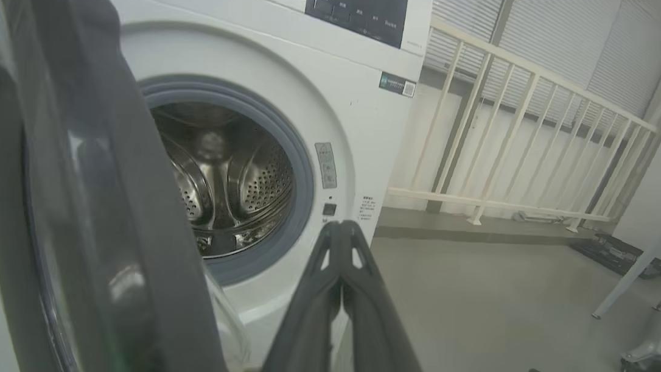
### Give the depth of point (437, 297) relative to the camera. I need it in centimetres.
121.6

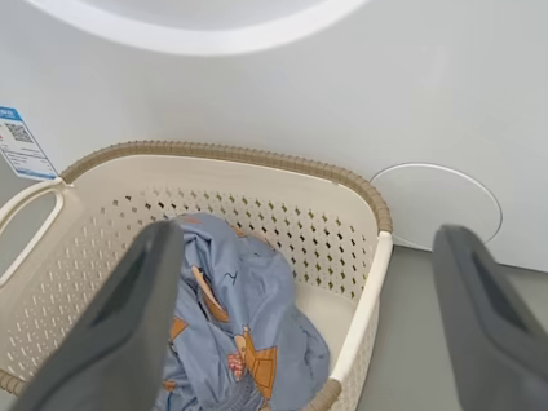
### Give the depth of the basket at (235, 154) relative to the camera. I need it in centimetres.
49.8

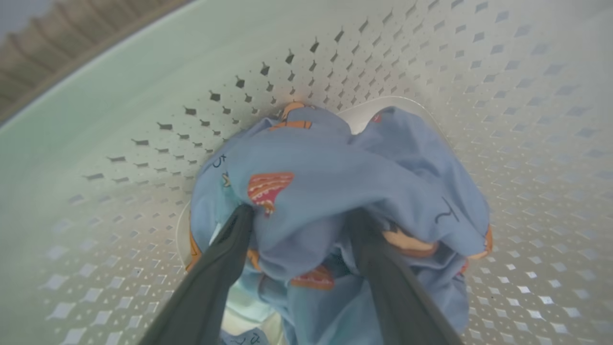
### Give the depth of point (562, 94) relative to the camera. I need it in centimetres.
18.0

